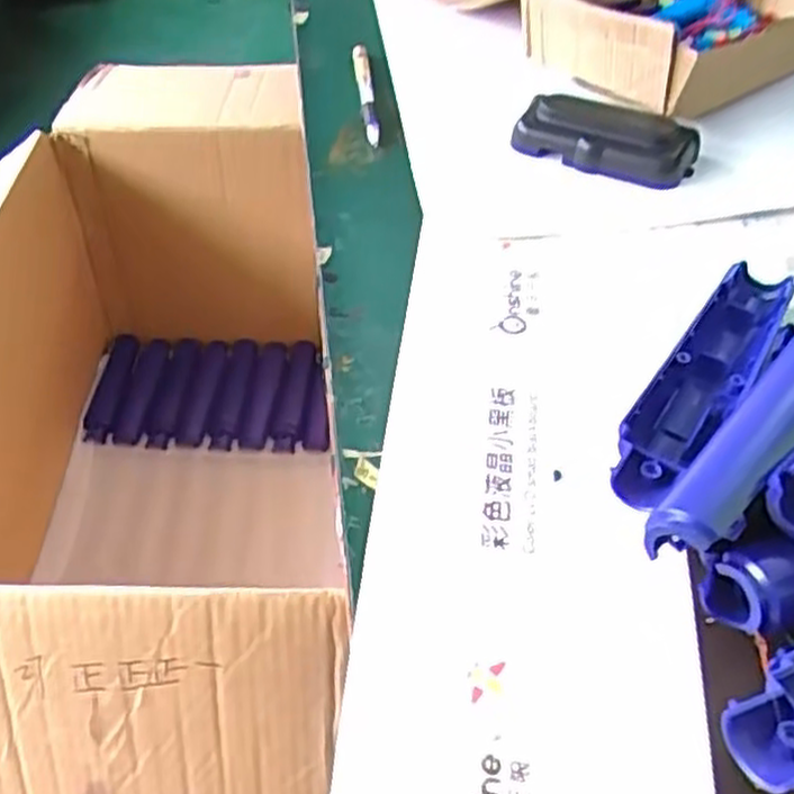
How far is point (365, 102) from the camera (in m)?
0.602
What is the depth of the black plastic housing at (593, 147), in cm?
53.7
